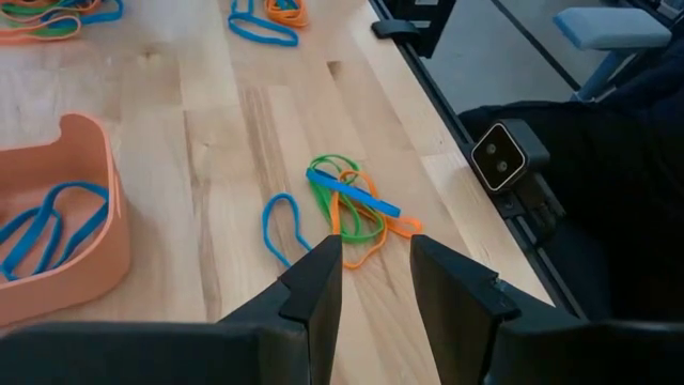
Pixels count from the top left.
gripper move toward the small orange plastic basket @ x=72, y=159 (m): left 0.182, up 0.003, forward 0.114
